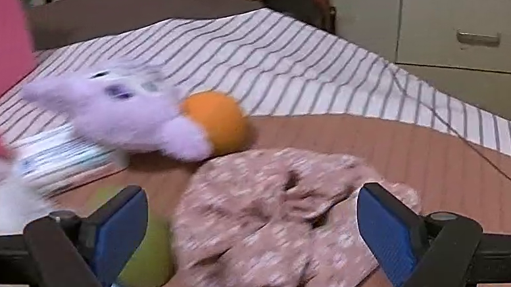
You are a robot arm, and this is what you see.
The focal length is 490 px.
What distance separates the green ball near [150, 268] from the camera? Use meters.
Around 0.221 m.

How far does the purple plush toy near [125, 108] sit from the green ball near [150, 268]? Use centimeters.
My estimate is 9.2 cm.

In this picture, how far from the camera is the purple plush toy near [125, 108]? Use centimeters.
It's 26.9 cm away.

